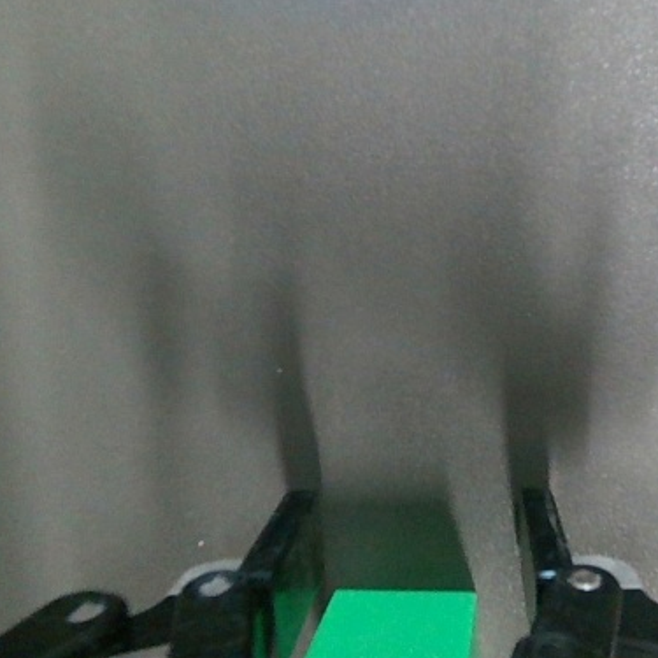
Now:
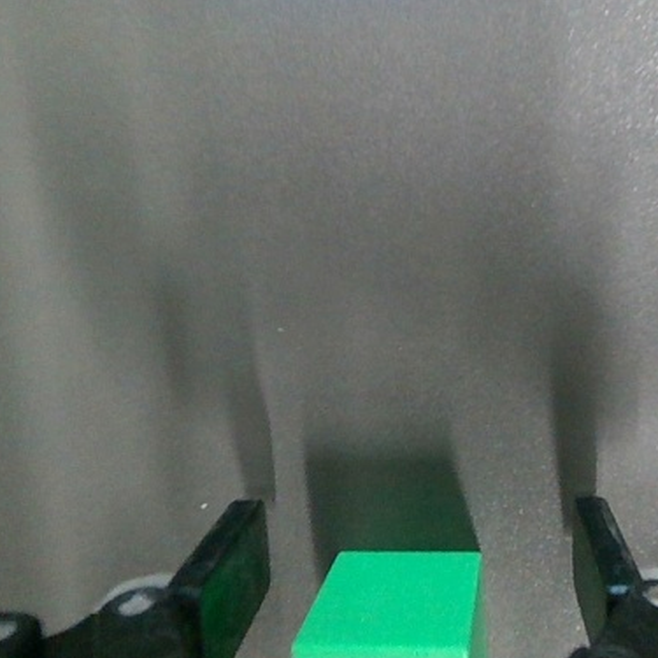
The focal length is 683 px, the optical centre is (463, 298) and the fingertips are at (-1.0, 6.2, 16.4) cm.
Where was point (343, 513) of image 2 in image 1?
[339, 556]
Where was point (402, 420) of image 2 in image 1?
[399, 460]
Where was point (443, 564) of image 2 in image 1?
[438, 604]
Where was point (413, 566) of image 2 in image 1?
[410, 606]
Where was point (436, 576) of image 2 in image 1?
[432, 617]
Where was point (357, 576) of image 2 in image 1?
[353, 616]
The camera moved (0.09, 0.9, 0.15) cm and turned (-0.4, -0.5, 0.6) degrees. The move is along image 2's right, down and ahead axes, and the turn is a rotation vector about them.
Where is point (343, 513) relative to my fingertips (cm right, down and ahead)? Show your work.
Same point in image 1: (339, 556)
Lens distortion: small
With the camera's turn undone = (339, 556) rotated by (0.4, 0.5, -0.6) degrees = (348, 551)
Parallax in y = 551 - 513 = 38 px
Pixels from centre = 551 - 298 = 253 px
Depth = (focal length · move down - pixels from centre · move ahead) / parallax = (683 · 0.9 - 253 · 0.15) / 38 = (614.7 - 37.95) / 38 = 576.75 / 38 = 15.2 cm
Right of the camera = (x - centre x) · depth / focal length = (343 - 463) · 15.2 / 683 = -2.7 cm
Down from the camera = (y - centre y) · depth / focal length = (513 - 298) · 15.2 / 683 = 4.8 cm
From the fingertips = (right, down, depth) - fingertips = (-2.7, 4.8, 15.2) - (-1.0, 6.2, 16.4) = (-1.7, -1.4, -1.2) cm
Would the fingertips close on that exact spot? maybe
